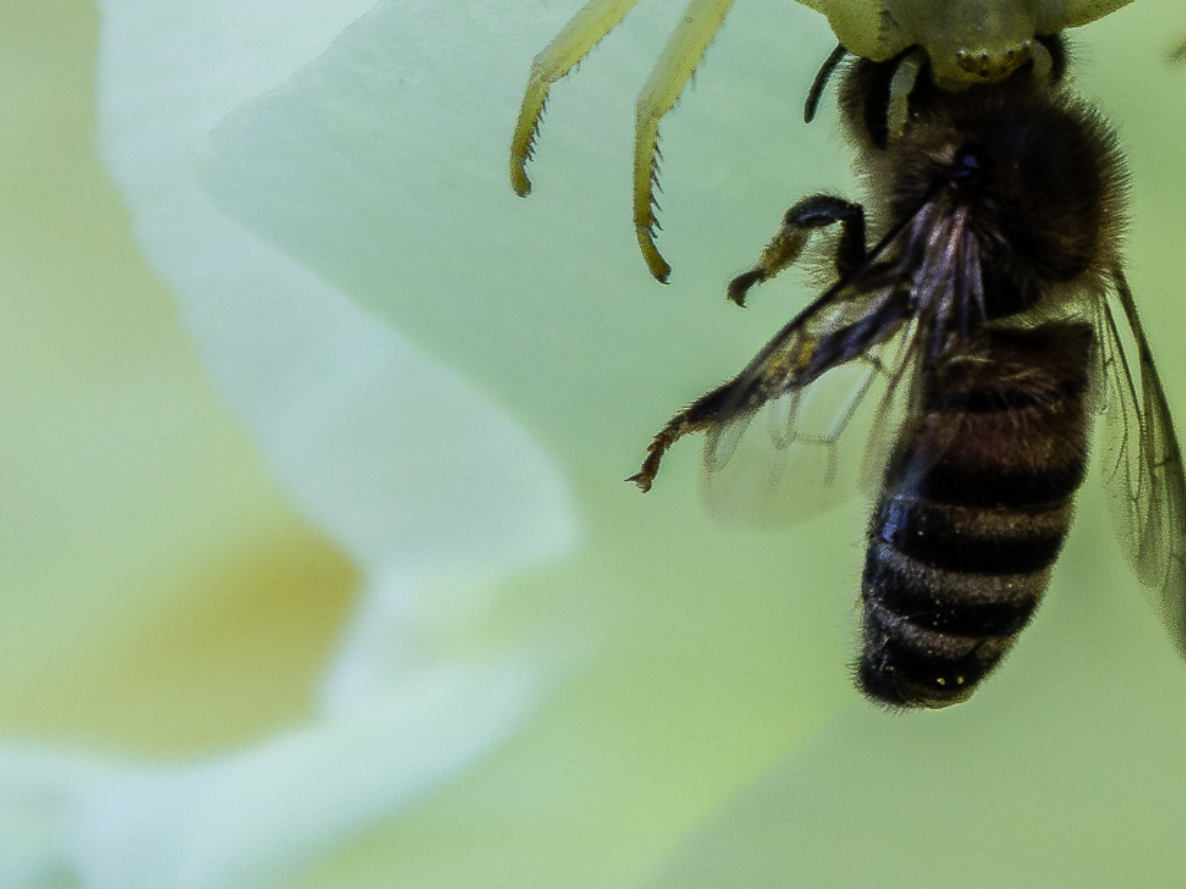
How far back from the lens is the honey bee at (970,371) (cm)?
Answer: Roughly 6.4 cm.
